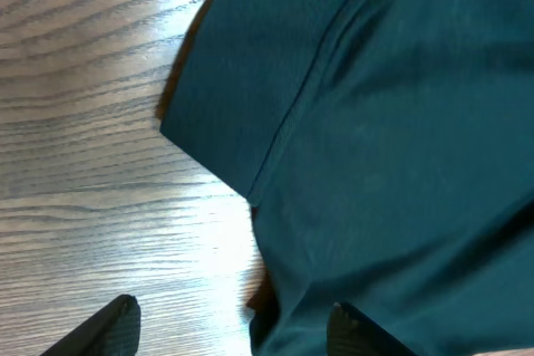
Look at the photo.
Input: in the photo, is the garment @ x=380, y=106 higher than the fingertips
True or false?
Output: true
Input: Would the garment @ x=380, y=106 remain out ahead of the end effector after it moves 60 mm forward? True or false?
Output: true
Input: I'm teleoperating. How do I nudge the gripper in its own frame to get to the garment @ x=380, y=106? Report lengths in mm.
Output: right 82 mm, up 23 mm and forward 133 mm
